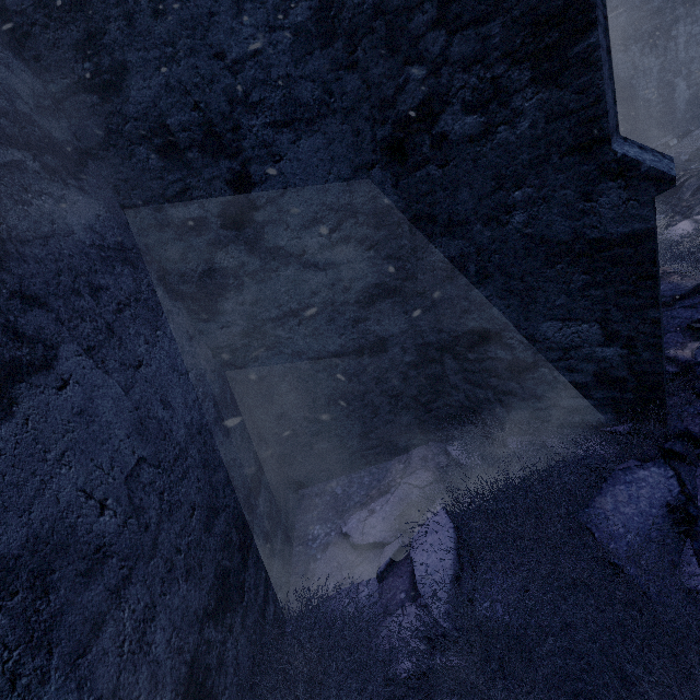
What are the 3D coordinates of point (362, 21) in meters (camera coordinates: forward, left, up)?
(2.26, -0.08, 2.12)

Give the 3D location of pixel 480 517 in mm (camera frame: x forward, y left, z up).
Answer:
(2422, -904, -1162)

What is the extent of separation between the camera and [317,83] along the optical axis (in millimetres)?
2510

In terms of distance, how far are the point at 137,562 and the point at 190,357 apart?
5.11ft

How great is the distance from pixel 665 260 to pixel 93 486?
688 centimetres

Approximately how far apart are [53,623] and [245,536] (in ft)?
4.81

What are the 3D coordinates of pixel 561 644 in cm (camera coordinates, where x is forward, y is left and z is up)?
(178, -107, -150)

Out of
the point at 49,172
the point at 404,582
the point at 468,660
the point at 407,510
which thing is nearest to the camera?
the point at 468,660

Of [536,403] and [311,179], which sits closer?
[311,179]

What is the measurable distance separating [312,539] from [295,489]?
2.26 ft

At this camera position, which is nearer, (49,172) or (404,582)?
(49,172)

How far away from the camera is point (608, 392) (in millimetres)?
2643

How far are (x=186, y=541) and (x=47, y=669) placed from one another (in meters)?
0.85

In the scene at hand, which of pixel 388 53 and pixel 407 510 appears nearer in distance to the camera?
pixel 388 53

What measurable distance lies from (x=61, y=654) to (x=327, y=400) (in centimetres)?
249

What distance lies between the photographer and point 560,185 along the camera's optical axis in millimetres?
2143

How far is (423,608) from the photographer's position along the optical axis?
218 cm

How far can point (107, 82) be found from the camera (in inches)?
96.3

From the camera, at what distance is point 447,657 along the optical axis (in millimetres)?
1979

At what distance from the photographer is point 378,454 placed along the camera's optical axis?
386 centimetres

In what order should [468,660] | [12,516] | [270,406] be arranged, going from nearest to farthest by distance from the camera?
[12,516] < [468,660] < [270,406]

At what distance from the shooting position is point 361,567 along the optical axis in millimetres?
2873

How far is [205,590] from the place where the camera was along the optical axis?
2070 millimetres
